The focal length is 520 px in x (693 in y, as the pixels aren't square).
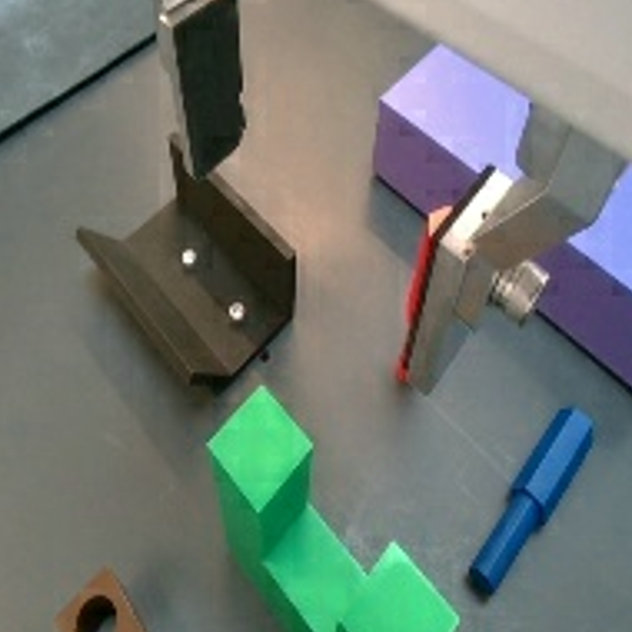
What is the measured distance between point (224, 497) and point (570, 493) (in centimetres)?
20.7

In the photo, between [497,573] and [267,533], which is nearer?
[267,533]

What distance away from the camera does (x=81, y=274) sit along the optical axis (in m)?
0.363

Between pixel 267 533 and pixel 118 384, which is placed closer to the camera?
pixel 267 533

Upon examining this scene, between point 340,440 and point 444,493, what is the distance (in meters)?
0.064

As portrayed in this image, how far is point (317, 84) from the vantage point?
1.550ft

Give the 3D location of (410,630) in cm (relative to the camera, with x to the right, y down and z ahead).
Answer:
(3.2, 8.1, 17.5)

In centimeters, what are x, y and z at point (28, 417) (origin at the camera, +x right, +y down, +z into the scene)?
(-18.0, 4.7, 31.0)

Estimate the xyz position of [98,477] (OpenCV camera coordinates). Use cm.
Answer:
(-12.9, 7.2, 29.6)

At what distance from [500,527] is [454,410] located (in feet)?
0.209

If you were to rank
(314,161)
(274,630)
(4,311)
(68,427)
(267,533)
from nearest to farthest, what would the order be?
(267,533), (274,630), (68,427), (4,311), (314,161)

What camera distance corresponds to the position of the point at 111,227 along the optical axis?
15.13 inches

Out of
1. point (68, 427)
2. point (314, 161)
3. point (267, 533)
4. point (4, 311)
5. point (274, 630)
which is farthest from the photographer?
point (314, 161)

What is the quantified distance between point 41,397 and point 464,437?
265 mm

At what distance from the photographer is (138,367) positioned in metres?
0.331

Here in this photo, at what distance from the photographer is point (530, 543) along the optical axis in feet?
0.960

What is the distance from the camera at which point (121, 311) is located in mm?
350

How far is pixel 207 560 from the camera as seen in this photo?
0.912 ft

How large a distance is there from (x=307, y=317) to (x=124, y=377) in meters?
0.124

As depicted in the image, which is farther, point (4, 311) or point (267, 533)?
point (4, 311)

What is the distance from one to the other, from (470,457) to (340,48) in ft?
1.048

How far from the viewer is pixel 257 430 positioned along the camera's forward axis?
0.205 metres

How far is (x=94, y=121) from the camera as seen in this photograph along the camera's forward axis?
0.438 metres
